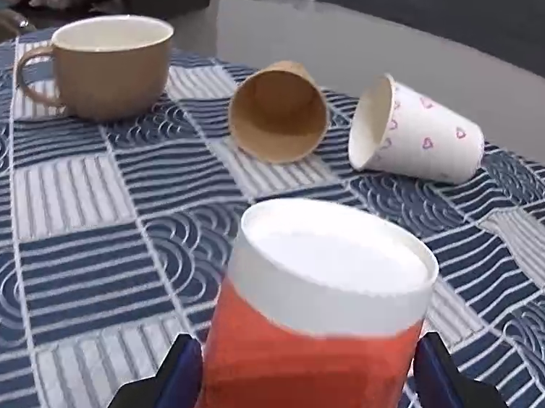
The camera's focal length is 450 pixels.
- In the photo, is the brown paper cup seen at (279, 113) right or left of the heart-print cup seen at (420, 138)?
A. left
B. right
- A
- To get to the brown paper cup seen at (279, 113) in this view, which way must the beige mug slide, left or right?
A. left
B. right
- B
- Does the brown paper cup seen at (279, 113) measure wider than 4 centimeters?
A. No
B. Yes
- B
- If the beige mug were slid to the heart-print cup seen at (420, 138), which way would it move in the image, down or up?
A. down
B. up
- A
